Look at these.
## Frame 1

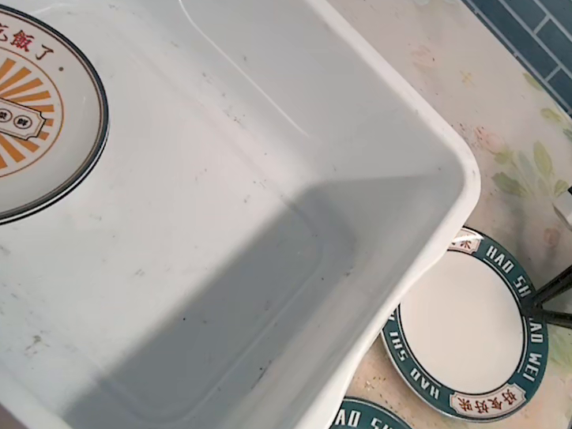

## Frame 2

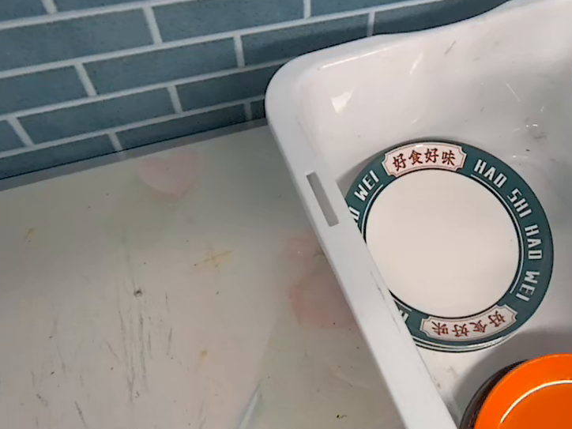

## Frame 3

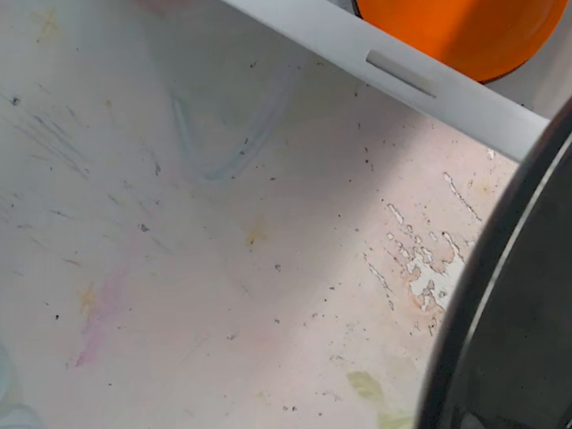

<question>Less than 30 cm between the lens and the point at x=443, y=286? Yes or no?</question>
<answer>no</answer>
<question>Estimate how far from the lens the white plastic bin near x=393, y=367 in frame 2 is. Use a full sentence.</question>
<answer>The photo places the white plastic bin near x=393, y=367 in frame 2 at a depth of 26.8 cm.</answer>
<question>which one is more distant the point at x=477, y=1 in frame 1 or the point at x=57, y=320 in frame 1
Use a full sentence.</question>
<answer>In terms of distance to the camera, between the point at x=477, y=1 in frame 1 and the point at x=57, y=320 in frame 1 the larger belongs to the point at x=477, y=1 in frame 1.</answer>
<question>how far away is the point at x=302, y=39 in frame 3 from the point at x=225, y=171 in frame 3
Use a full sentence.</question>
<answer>The point at x=302, y=39 in frame 3 lies at a distance from the point at x=225, y=171 in frame 3 of about 18.1 cm.</answer>
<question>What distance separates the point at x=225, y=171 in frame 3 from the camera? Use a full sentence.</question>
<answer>The z-distance from the camera to the point at x=225, y=171 in frame 3 is 41.8 cm.</answer>
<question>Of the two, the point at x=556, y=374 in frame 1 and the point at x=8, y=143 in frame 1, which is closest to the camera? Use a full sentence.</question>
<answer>In the comparison between the point at x=556, y=374 in frame 1 and the point at x=8, y=143 in frame 1, the closer to the camera is the point at x=8, y=143 in frame 1.</answer>
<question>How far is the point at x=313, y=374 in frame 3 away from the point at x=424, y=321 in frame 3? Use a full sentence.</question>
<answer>The vector from the point at x=313, y=374 in frame 3 to the point at x=424, y=321 in frame 3 has a length of 9.0 cm.</answer>
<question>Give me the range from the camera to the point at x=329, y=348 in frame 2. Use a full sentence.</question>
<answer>The photo places the point at x=329, y=348 in frame 2 at a depth of 42.7 cm.</answer>
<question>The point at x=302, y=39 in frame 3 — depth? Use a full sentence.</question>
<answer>Relative to the camera, the point at x=302, y=39 in frame 3 sits at a depth of 25.0 cm.</answer>
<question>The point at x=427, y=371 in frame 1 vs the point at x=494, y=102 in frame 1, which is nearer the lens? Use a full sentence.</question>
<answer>Between the point at x=427, y=371 in frame 1 and the point at x=494, y=102 in frame 1, the lens is nearest to the point at x=427, y=371 in frame 1.</answer>
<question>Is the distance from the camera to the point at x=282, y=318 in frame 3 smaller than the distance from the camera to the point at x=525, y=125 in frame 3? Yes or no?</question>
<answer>no</answer>
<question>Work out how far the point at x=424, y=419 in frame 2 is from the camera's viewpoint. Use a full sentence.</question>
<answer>The point at x=424, y=419 in frame 2 sits 25.6 cm from the camera.</answer>
